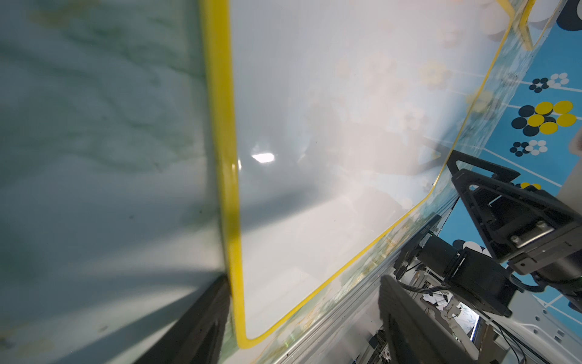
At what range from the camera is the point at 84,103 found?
0.042 meters

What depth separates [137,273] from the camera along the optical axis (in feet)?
0.212

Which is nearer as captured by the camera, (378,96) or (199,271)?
(199,271)

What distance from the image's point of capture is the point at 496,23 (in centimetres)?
17.8

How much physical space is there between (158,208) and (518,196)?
0.270 m

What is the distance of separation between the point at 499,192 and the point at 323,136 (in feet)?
0.666

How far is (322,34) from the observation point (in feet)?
0.220

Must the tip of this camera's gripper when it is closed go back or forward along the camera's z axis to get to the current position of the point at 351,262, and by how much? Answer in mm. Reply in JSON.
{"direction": "forward", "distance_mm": 112}

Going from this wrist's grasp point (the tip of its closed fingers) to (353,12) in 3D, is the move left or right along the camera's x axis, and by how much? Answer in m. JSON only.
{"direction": "right", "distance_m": 0.018}

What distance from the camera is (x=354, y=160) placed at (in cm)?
11.9

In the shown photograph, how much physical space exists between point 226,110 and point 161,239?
1.73 inches

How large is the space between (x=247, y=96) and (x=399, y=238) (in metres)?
0.337

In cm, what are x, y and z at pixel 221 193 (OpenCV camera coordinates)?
(-2.8, 0.7, 7.2)

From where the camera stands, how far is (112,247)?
57 millimetres

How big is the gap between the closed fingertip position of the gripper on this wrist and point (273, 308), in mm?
59

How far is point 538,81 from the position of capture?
495 mm

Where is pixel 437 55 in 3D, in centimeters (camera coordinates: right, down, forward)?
(8.4, -6.6, 12.5)

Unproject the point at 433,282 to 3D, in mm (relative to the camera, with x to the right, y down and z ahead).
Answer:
(265, 208, 406)

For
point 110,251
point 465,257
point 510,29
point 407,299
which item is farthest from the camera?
point 465,257

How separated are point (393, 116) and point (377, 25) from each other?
0.179ft

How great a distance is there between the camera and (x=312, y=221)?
0.121 meters

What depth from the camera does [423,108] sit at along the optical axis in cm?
15.1

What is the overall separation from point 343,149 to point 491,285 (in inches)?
17.19

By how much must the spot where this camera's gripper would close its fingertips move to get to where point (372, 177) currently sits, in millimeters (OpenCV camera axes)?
(52, -46, 52)

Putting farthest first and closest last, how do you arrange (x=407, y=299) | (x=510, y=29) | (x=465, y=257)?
(x=465, y=257) > (x=510, y=29) > (x=407, y=299)

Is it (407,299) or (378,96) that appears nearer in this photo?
(407,299)

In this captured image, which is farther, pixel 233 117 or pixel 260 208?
pixel 260 208
